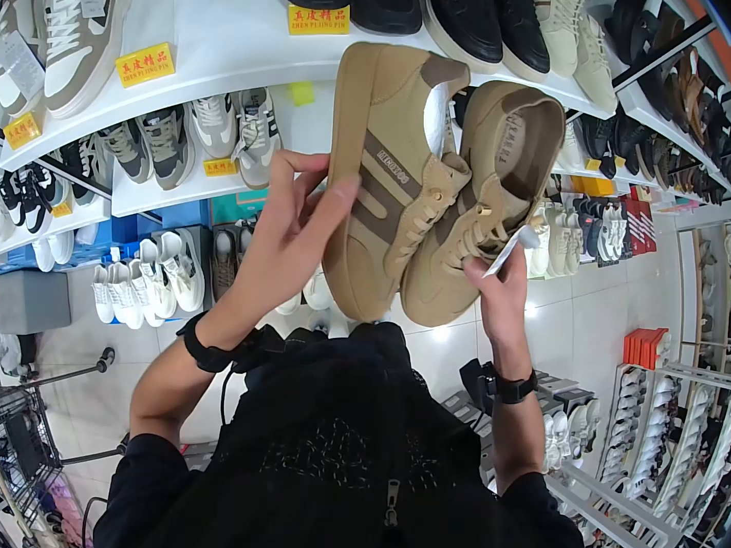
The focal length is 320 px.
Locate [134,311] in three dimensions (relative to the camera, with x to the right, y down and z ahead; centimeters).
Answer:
(-84.1, 13.5, 93.0)

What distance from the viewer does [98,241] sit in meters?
0.877

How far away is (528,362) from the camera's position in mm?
336

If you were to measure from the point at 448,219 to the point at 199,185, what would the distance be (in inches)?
23.87

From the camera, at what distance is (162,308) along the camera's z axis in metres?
0.857

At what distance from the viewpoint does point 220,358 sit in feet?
0.903

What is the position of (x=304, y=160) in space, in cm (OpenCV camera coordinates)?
(-4.7, -9.1, 23.9)

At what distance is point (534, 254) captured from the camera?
1113 mm

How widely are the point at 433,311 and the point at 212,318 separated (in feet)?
0.702

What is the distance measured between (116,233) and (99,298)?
303 mm

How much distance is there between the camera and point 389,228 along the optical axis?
257 millimetres

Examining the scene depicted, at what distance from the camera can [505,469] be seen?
361mm

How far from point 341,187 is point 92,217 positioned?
2.655 feet

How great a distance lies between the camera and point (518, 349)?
327 millimetres

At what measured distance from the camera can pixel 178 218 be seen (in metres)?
0.943

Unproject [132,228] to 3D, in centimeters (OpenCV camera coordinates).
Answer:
(-98.2, -20.7, 107.3)

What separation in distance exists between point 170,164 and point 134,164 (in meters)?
0.104

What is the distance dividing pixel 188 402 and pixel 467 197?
1.167 ft
